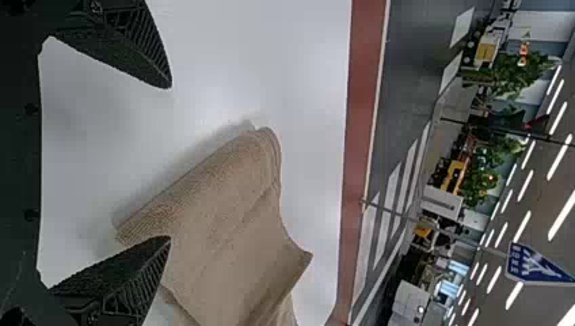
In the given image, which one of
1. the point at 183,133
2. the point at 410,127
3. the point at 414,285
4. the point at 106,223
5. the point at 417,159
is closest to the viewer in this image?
the point at 106,223

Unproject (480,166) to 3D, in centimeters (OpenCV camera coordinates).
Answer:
(580.4, 13.8, 875.8)

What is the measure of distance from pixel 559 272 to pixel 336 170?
10.168 ft

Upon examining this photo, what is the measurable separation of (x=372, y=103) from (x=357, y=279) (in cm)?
283.3

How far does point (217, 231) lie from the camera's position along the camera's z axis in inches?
11.36

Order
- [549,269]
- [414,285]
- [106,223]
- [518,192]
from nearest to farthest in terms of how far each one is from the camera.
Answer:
1. [106,223]
2. [549,269]
3. [414,285]
4. [518,192]

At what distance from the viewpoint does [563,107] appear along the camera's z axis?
679.4 centimetres

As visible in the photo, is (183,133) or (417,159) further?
(417,159)

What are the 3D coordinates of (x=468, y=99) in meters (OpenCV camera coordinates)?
(5.082, -1.740, 8.188)

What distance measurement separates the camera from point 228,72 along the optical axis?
280mm

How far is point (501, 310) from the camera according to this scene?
225.78 inches

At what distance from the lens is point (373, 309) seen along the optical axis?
6.368m

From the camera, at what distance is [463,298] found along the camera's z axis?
26.259 feet

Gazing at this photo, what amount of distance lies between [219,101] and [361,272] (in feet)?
15.612

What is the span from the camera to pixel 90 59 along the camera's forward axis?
7.27 inches

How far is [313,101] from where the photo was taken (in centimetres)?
42.5

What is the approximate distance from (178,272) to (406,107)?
4.165m

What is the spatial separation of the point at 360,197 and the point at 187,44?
336.8 cm

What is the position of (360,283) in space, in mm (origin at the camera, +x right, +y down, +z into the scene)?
(1157, 1939, 4676)

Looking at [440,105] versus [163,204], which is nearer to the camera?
[163,204]

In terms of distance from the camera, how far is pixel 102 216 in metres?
0.220

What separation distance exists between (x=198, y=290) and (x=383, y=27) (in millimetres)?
2830

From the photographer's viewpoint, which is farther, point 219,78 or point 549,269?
point 549,269
